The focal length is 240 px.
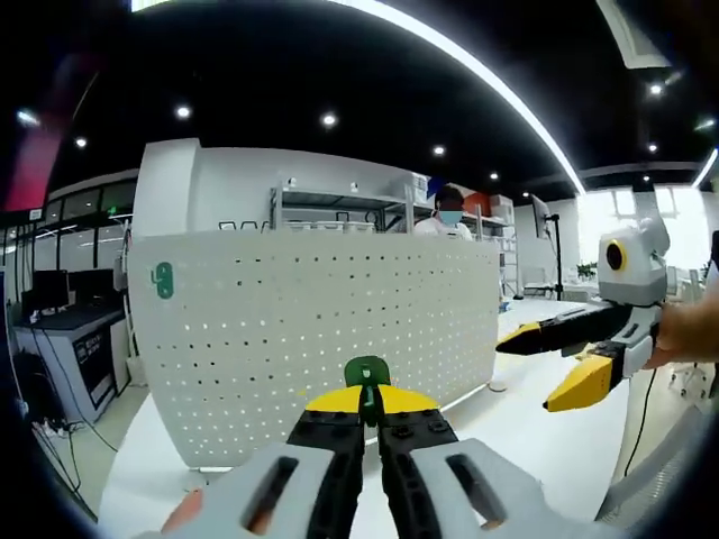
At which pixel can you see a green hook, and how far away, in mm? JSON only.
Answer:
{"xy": [365, 372], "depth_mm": 123}

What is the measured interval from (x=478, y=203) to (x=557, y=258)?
316.1 cm

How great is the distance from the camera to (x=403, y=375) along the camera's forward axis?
38.5cm

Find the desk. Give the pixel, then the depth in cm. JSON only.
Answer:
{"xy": [528, 421], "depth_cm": 33.0}

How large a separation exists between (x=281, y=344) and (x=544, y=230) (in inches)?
86.06

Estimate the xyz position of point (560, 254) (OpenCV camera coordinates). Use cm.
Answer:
(170.8, -18.1, 156.8)

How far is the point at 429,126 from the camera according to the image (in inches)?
109.51

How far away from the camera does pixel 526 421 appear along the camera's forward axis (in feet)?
1.09

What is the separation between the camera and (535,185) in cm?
419.3

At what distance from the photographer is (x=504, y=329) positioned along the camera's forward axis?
97.3 cm

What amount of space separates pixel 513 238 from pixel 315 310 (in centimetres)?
501.6

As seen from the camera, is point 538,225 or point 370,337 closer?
point 370,337

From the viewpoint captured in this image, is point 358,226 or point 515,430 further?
point 358,226

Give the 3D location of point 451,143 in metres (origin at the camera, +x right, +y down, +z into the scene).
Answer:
(1.345, -2.076, 3.160)

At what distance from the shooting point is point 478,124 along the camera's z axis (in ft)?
8.54

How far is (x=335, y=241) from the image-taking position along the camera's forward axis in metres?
0.32

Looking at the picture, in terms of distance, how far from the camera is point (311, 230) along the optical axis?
1.006 ft

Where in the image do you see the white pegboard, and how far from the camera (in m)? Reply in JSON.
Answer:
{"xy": [326, 326], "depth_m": 0.320}

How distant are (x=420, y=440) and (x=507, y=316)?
1.42 m

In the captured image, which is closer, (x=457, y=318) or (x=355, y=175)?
(x=457, y=318)
